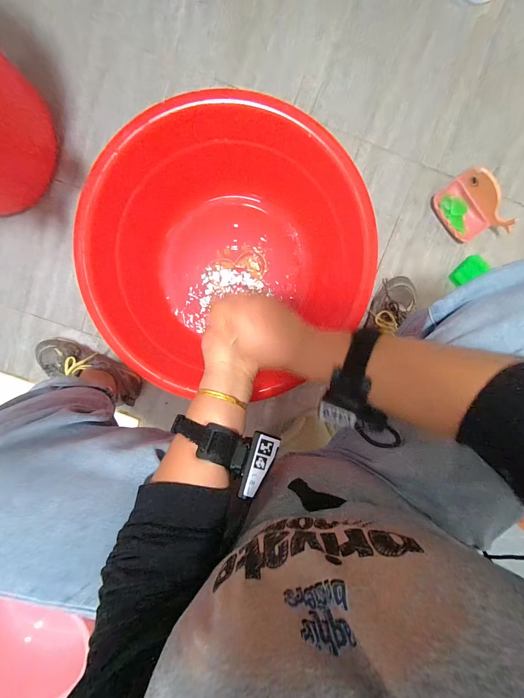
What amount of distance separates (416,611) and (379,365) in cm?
16.1

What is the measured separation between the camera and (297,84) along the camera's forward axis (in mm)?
573

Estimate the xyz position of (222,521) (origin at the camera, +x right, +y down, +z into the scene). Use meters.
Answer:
(-0.039, 0.174, 0.284)

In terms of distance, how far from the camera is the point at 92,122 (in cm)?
57.5

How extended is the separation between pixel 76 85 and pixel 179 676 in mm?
885

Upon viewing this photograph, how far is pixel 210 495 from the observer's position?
0.291 meters

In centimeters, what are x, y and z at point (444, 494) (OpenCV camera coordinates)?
(19.0, 15.1, 29.3)

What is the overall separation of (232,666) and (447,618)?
0.107m

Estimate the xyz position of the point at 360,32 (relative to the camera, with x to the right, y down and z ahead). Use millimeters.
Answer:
(192, -621, 553)

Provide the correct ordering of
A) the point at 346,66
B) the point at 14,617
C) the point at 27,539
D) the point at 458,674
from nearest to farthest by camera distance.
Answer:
1. the point at 458,674
2. the point at 27,539
3. the point at 346,66
4. the point at 14,617

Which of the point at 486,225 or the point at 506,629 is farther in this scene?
the point at 486,225

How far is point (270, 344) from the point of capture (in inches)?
11.77

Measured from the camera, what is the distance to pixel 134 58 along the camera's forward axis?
1.911 ft

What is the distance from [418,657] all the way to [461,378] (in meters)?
0.164

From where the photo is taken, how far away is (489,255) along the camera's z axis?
61.9 cm

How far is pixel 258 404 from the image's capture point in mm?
680

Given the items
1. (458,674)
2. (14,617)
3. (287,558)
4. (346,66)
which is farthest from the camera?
(14,617)

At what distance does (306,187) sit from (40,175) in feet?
1.685

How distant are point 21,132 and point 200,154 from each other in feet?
1.091

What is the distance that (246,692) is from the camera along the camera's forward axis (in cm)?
13.0

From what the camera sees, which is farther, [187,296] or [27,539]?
[187,296]

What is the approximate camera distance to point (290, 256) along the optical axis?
0.620 m

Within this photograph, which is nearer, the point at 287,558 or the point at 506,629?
the point at 506,629
